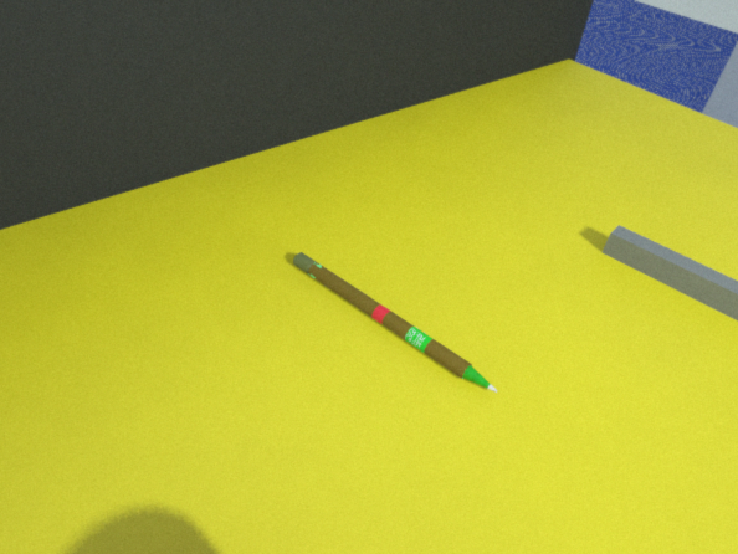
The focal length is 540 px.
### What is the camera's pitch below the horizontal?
roughly 41°

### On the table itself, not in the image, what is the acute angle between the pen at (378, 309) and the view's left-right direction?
roughly 42°

